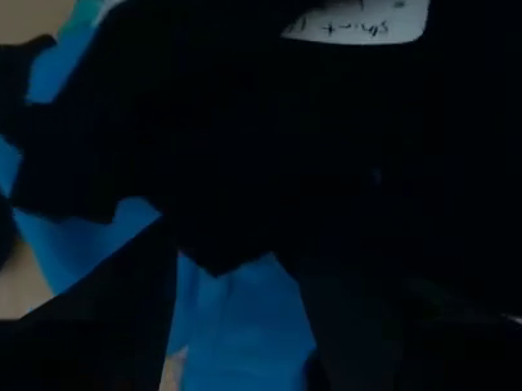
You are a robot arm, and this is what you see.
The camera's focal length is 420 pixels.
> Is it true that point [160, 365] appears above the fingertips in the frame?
no
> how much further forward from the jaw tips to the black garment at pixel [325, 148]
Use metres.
0.007
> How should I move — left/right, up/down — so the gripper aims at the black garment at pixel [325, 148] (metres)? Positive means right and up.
(0.023, 0.022)
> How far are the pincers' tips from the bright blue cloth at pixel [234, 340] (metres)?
0.037
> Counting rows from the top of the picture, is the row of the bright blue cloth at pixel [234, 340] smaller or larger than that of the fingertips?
larger
